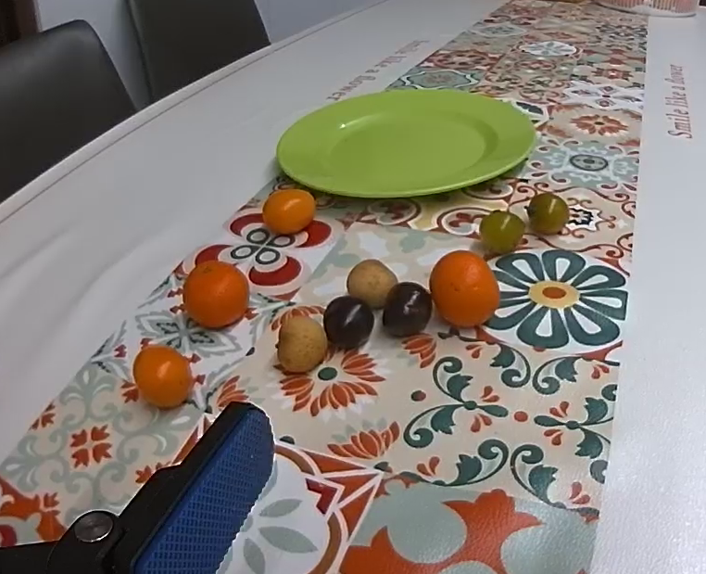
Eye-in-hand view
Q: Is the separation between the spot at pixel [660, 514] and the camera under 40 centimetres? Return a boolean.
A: true
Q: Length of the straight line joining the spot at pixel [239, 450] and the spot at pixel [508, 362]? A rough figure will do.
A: roughly 0.20 metres
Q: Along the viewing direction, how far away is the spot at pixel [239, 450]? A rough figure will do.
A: The spot at pixel [239, 450] sits about 0.10 metres away.
